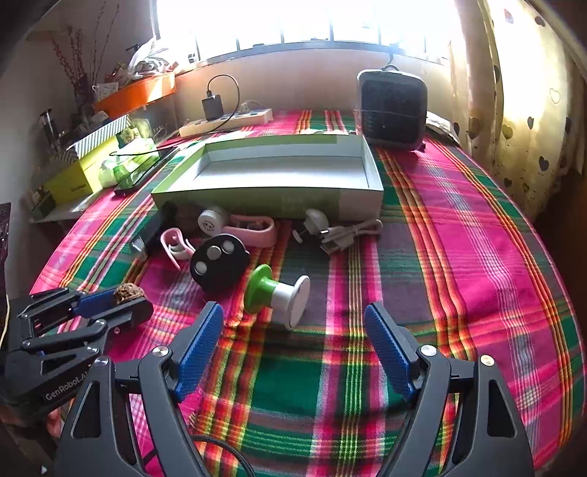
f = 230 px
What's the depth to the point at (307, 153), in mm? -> Maybe 303 millimeters.
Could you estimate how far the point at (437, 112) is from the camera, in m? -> Somewhere near 0.485 meters.
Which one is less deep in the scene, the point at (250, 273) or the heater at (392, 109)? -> Pretty sure it's the point at (250, 273).
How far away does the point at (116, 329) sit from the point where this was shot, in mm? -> It's roughly 107 millimeters from the lens.
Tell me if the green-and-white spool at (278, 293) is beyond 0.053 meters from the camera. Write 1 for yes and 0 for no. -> 1
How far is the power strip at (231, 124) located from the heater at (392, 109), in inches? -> It comes to 15.0 inches.
